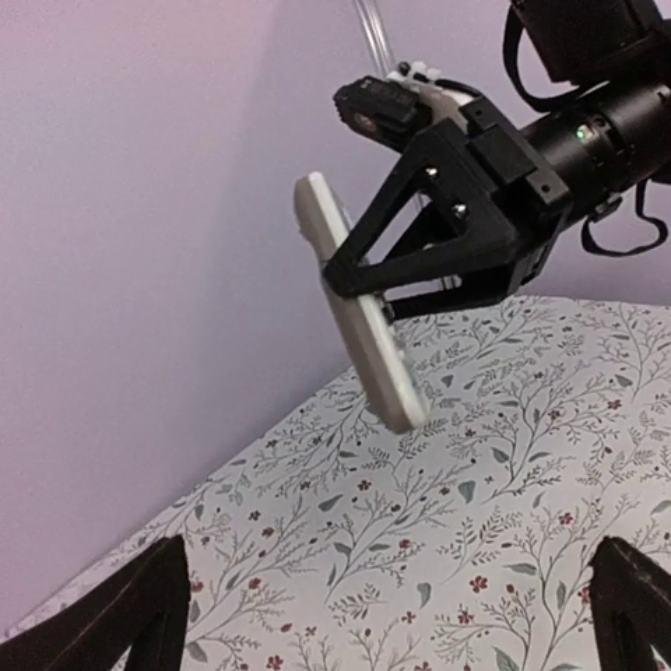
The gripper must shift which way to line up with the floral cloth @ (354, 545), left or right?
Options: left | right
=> left
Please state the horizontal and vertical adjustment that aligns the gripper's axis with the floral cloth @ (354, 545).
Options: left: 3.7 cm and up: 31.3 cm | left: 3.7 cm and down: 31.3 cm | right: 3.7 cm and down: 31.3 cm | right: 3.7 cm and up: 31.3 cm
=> left: 3.7 cm and down: 31.3 cm
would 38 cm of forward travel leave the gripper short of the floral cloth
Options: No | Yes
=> No
